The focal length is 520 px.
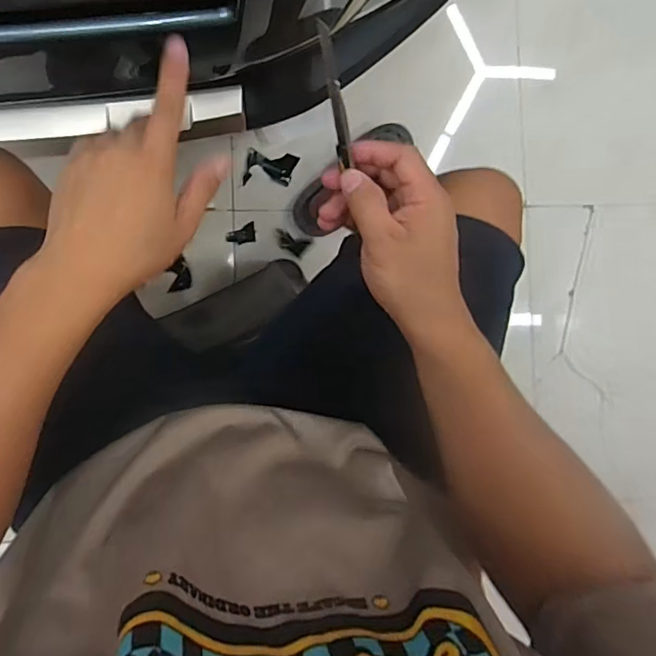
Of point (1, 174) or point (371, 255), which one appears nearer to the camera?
point (371, 255)

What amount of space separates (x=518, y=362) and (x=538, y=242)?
0.243 metres

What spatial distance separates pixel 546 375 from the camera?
1145 millimetres

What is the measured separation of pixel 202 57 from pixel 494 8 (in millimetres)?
780

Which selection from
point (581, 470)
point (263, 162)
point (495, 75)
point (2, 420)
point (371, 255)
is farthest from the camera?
point (495, 75)

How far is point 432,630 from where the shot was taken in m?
0.304

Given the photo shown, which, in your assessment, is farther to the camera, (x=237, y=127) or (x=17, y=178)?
(x=237, y=127)

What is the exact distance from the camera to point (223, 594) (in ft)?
1.032

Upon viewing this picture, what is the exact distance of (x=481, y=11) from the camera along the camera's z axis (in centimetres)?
112.6

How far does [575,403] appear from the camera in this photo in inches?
45.16

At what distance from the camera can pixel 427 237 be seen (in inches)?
13.08

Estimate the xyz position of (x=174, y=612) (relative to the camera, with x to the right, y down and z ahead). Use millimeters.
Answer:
(-79, 136, 277)

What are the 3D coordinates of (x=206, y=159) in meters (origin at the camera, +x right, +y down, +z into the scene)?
(-0.235, -0.327, 0.933)

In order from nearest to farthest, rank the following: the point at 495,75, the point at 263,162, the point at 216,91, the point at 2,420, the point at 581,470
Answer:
the point at 2,420 → the point at 581,470 → the point at 216,91 → the point at 263,162 → the point at 495,75

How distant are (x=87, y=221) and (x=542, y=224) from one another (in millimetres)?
1000

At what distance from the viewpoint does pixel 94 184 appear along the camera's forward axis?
0.278 meters

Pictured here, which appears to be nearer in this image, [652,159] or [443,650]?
[443,650]

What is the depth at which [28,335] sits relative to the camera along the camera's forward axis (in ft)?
0.891

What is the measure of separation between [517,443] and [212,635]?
0.218 metres

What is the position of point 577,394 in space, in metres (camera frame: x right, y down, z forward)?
(0.463, 0.106, 1.141)

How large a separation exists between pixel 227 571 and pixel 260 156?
2.610 feet

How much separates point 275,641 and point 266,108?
23.51 inches

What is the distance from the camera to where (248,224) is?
0.966 metres
